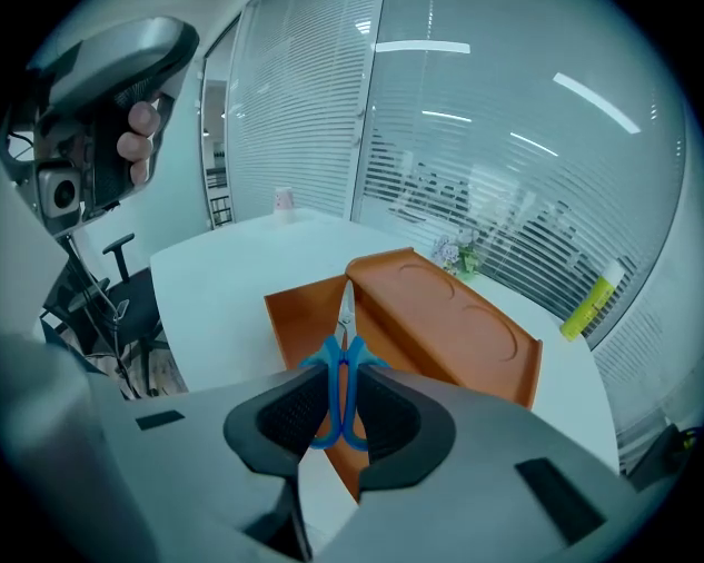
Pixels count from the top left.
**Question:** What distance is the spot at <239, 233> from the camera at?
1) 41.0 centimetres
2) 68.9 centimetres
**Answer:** 1

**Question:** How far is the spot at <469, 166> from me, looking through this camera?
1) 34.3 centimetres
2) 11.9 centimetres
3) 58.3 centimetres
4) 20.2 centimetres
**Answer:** 1

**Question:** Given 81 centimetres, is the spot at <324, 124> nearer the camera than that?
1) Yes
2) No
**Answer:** 1

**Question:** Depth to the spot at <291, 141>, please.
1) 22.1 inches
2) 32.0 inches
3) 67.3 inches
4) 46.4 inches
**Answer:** 1

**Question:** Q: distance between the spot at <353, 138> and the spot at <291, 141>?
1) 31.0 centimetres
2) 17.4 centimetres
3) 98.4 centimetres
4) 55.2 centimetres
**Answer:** 1

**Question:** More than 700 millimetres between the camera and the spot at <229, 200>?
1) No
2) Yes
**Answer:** 2

